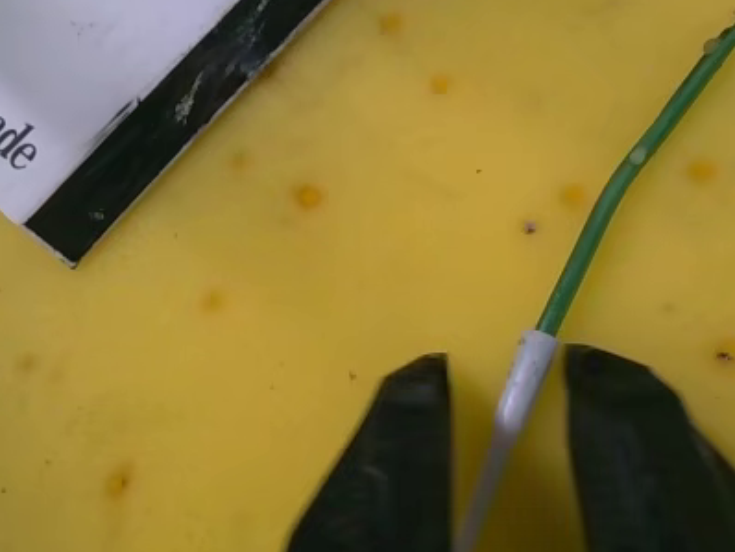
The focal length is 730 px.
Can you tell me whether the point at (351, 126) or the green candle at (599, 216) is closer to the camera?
the green candle at (599, 216)
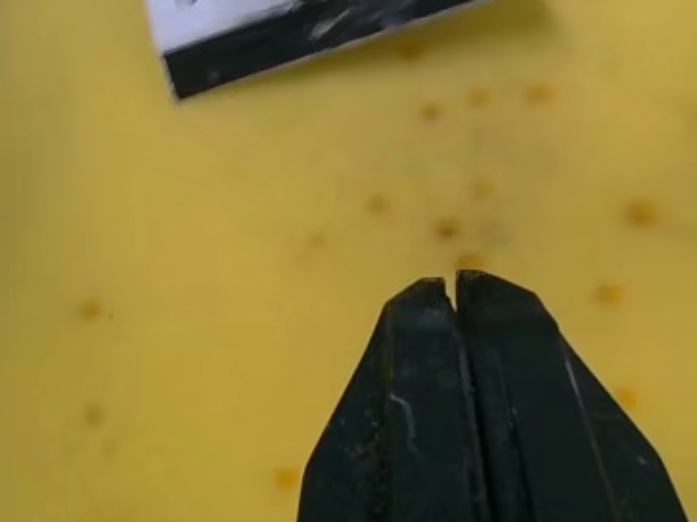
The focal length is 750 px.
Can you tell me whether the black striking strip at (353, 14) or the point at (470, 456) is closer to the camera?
the point at (470, 456)
